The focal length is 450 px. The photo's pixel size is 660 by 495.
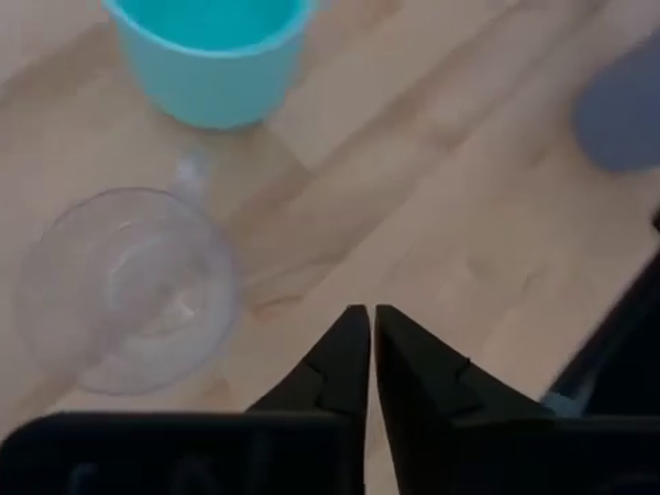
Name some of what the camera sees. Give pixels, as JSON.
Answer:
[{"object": "clear cup", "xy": [131, 288]}]

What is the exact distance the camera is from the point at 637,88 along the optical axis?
257mm

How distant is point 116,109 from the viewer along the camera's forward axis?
23.9 cm

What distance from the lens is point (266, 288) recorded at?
248mm

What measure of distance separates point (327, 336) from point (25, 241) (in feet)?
0.676

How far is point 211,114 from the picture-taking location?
8.63 inches

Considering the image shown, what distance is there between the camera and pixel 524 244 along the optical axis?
289 millimetres

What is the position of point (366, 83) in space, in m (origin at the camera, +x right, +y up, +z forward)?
(0.022, 0.101, 0.275)

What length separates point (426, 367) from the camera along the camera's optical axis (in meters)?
0.071

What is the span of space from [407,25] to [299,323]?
0.660 feet

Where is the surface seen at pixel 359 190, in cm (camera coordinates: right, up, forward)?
(1.8, 3.4, 26.6)

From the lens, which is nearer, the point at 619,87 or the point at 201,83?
the point at 201,83

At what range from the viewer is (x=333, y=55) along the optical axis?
272 mm

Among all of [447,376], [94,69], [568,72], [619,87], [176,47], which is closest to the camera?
[447,376]

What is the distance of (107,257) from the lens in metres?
0.230

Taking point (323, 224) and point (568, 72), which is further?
point (568, 72)

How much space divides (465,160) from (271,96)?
13.1cm

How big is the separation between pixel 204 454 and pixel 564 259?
30.9cm
